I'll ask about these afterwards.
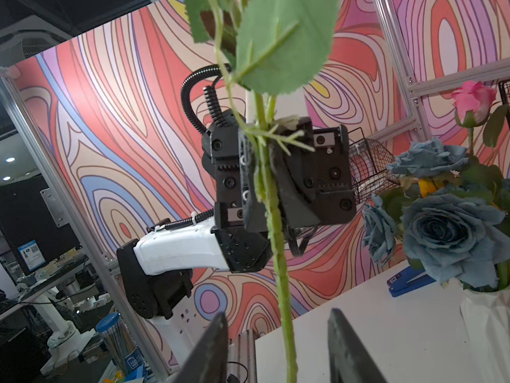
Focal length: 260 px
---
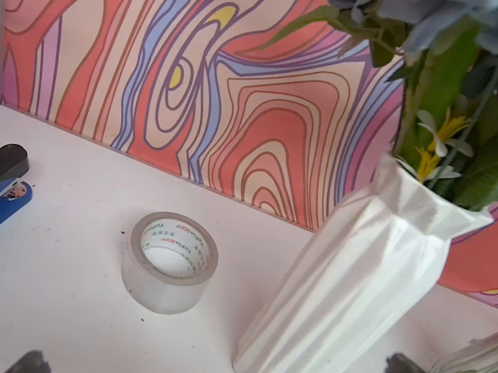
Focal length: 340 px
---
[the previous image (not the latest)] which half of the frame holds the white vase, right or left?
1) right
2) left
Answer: 1
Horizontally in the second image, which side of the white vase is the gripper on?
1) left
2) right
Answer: 1
